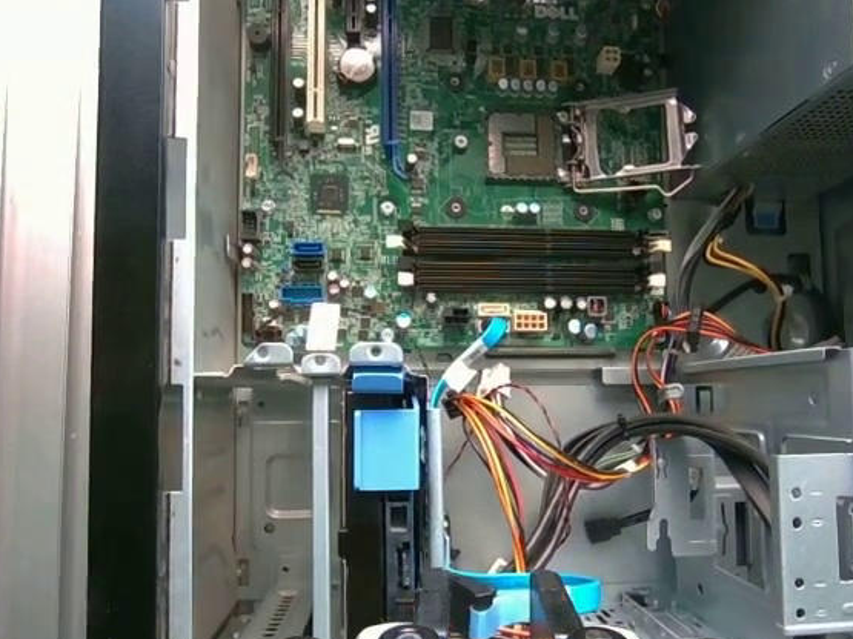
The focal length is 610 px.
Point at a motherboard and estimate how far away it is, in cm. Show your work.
Location: (421, 120)
Edges: (243, 162), (638, 169)
Span in the image = √((638 - 243)² + (169 - 162)²) = 395 px
Physical span ≈ 22.5 cm
Distance = focal length × physical span / span in the image = 610 × 22.5 / 395 = 34.7 cm
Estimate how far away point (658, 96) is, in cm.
34.5
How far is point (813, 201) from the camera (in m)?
0.380
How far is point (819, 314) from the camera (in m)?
0.371
